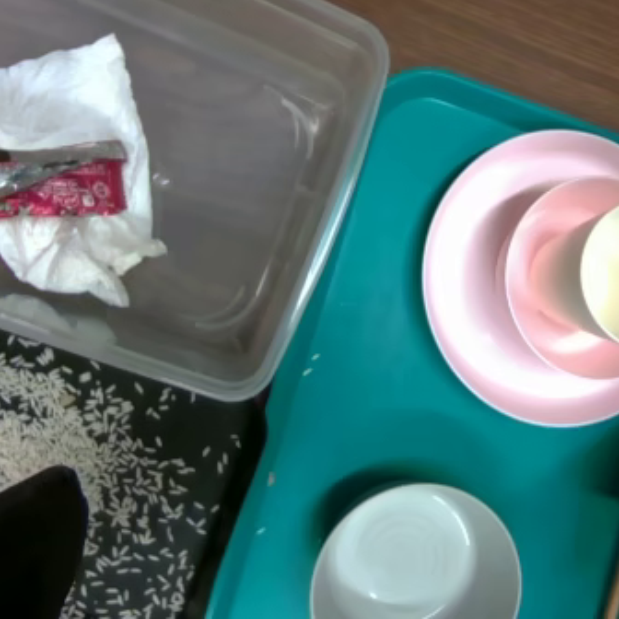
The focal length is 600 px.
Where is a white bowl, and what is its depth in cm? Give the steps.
Location: (419, 557)
Endpoints: (321, 551), (516, 551)
Size in pixels = 516 − 321 = 195 px
Real size ≈ 11.7 cm
Distance from the camera = focal length × real size ÷ size in pixels = 600 × 11.7 ÷ 195 = 36.0 cm
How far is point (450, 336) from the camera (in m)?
0.367
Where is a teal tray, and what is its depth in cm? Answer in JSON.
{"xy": [378, 422], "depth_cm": 37.5}
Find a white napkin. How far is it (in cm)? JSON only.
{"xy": [54, 102], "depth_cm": 31.9}
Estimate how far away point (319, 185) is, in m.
0.366
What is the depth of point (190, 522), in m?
0.355
